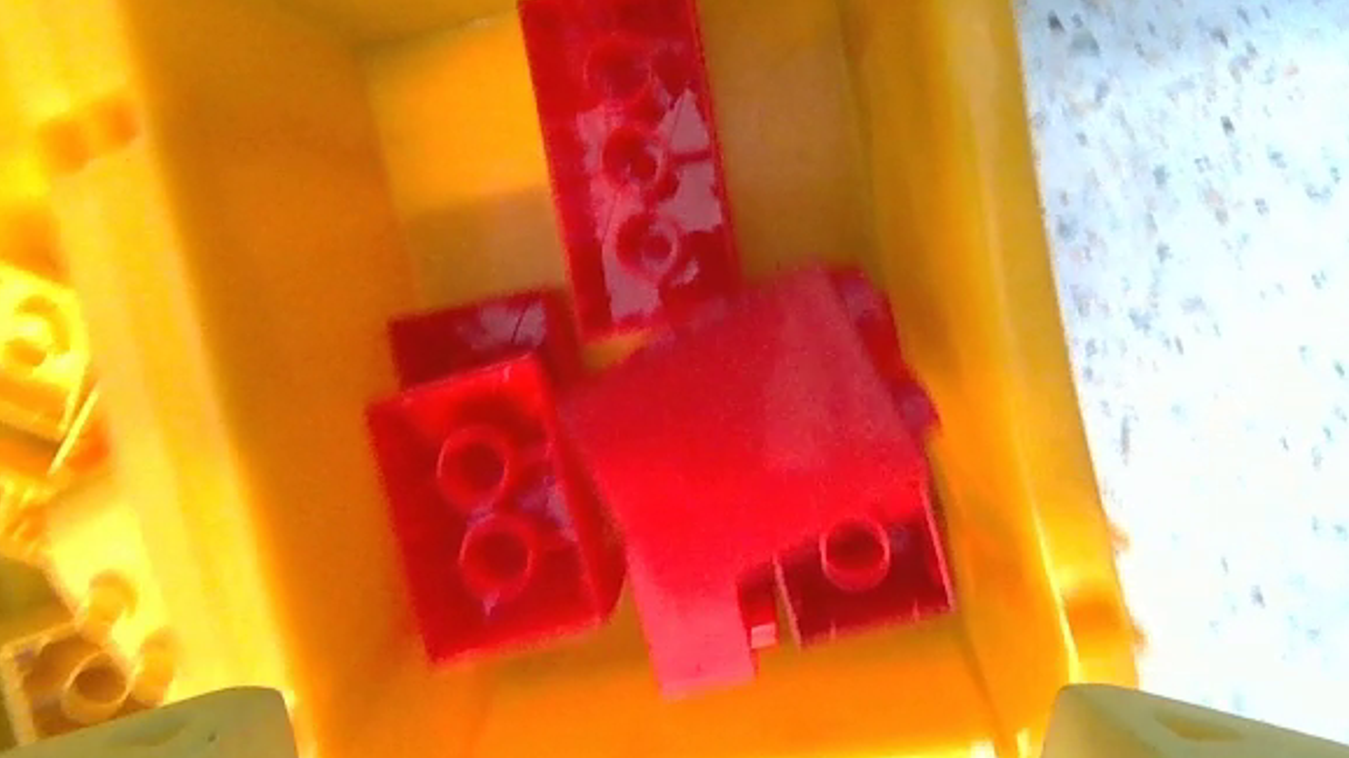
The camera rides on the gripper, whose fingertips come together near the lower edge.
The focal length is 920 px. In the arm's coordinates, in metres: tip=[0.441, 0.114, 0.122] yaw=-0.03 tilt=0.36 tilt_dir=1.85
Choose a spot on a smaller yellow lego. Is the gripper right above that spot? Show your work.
Smaller yellow lego: at (12, 360)
Where the gripper would land: (719, 496)
Gap right in the picture ≈ -0.156 m
Gap up in the picture ≈ 0.030 m
Picture right, in the arm's axes = (cos(yaw), sin(yaw)) = (cos(-0.03), sin(-0.03)) = (1.000, -0.030)
Picture up, in the arm's axes = (-sin(yaw), cos(yaw)) = (0.030, 1.000)
Move = gap right × picture right + gap up × picture up = -0.156 × (1.000, -0.030) + 0.030 × (0.030, 1.000) = (-0.155, 0.035) m
New position = tip + move = (0.441, 0.114) + (-0.155, 0.035) = (0.286, 0.149) m
Length of the move = √((-0.155)² + 0.035²) = 0.159 m
Lined up (within 0.02 m)? 0.159 ≥ 0.02, so no
